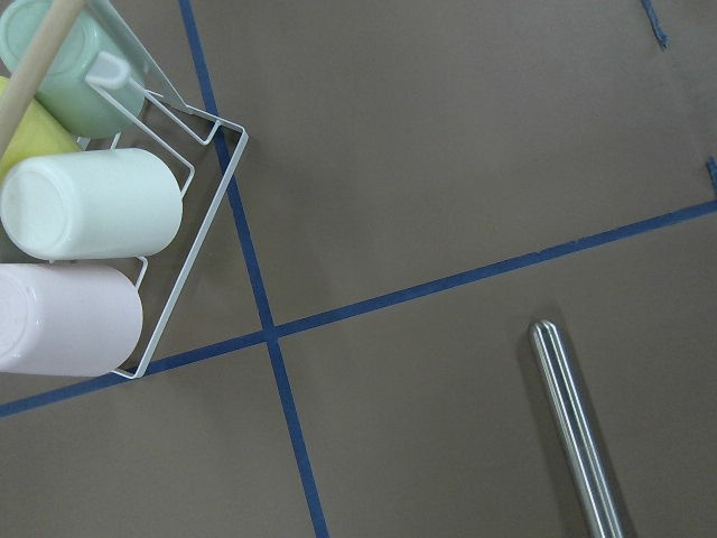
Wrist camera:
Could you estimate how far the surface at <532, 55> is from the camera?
46.2 cm

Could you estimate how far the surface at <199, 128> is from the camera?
45.6 cm

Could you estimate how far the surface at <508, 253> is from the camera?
43.8 cm

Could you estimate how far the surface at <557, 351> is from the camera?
41.4 cm

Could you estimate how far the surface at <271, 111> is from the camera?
45.9 cm

